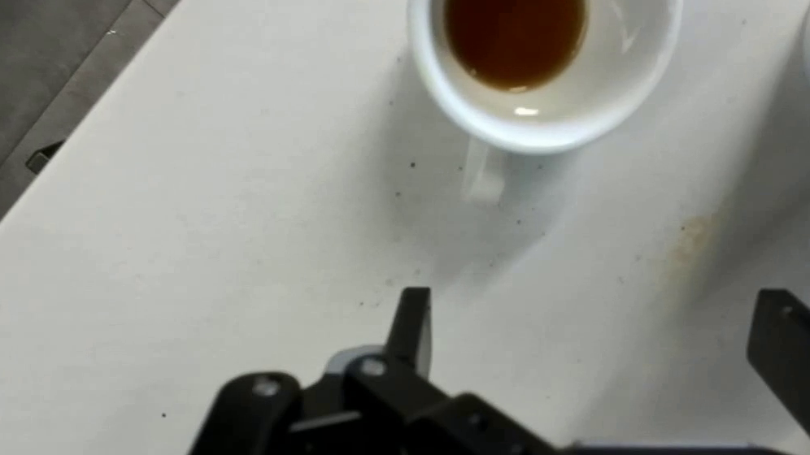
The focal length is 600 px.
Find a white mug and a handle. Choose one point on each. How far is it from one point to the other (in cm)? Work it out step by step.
White mug: at (547, 120), depth ≈ 15.7 cm
Handle: at (475, 183), depth ≈ 19.8 cm
Offset in the image plane ≈ 2.2 cm
Depth offset = 19.8 - 15.7 = 4.1 cm
Distance = √(offset in the image plane² + depth offset²) = √(2.2² + 4.1²) = 4.7 cm
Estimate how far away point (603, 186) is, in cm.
20.6
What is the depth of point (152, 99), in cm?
17.4
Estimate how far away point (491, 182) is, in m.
0.20
